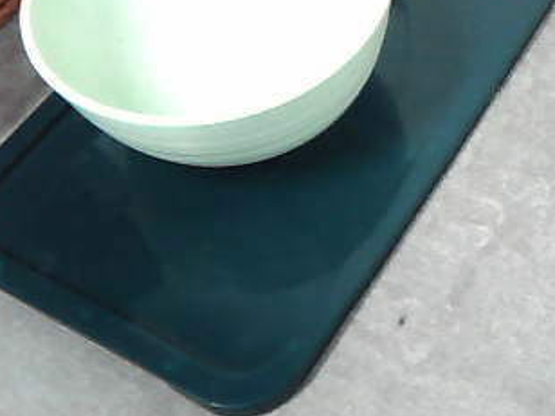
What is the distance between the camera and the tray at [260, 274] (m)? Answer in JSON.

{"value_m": 0.305}

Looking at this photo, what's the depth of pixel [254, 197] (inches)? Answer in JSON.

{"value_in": 12.8}

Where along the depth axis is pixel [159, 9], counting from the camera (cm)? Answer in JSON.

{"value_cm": 35.7}

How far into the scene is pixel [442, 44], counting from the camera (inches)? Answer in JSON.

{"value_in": 13.8}

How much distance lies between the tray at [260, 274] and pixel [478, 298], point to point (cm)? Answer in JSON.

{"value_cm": 8.1}

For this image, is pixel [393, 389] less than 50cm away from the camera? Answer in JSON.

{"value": true}

